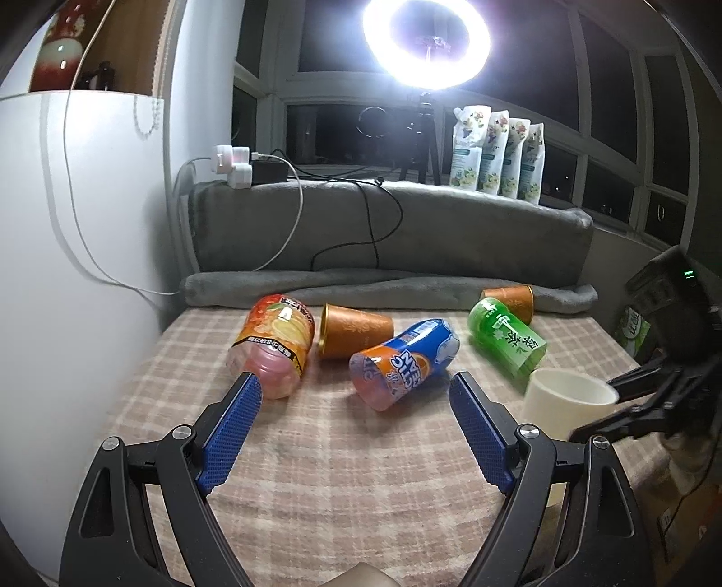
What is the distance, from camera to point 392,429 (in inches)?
9.81

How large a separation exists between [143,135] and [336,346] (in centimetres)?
45.1

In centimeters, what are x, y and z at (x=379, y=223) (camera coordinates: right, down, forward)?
(3.8, -12.4, 43.2)

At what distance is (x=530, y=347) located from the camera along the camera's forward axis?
283mm

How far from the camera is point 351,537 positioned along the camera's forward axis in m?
0.15

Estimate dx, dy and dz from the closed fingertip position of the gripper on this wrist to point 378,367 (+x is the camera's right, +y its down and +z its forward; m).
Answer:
(0.020, 0.025, 0.114)

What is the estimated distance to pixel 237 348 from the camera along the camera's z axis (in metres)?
0.24

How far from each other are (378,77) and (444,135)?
38.2 centimetres

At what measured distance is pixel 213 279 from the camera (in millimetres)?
417

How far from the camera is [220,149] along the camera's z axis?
1.170 feet

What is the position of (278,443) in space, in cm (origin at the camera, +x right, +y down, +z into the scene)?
(-7.1, 13.1, 22.5)

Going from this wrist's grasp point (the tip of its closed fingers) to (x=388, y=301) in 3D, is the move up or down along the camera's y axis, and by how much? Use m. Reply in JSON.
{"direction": "up", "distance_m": 0.033}

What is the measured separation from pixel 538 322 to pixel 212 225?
0.60m

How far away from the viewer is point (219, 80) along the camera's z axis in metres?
0.45

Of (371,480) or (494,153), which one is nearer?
(371,480)

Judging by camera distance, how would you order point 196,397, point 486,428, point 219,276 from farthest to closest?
1. point 219,276
2. point 196,397
3. point 486,428

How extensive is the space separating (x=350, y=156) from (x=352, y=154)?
13 mm

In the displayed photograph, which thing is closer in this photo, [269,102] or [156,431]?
[156,431]

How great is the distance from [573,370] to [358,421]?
0.33 metres

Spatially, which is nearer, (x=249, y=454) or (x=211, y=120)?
(x=249, y=454)

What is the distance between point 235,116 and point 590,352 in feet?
3.85

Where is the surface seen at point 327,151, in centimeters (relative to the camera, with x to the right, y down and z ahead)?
(-12.1, -63.9, 106.7)

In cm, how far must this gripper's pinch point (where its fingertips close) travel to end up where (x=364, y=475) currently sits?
13.5

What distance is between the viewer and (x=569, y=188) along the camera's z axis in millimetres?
1088

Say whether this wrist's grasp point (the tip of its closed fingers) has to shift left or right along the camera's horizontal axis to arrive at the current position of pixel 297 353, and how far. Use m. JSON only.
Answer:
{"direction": "left", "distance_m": 0.057}

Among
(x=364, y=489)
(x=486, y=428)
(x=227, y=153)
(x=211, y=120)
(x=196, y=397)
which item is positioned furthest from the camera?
(x=211, y=120)

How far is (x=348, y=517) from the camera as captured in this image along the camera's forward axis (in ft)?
0.55
